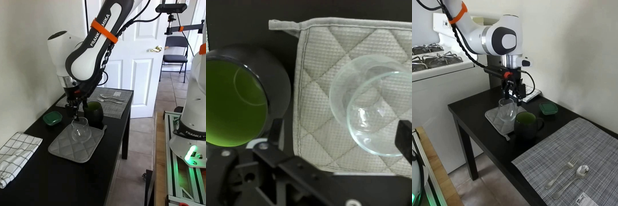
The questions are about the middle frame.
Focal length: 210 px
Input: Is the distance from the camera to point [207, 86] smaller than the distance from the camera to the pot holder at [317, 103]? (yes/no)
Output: Yes
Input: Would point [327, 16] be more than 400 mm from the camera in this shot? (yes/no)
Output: No
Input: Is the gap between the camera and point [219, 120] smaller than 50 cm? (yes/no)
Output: Yes
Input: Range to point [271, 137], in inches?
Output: 5.0 in
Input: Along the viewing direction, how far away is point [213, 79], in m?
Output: 0.231 m
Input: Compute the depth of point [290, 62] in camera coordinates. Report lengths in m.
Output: 0.272 m
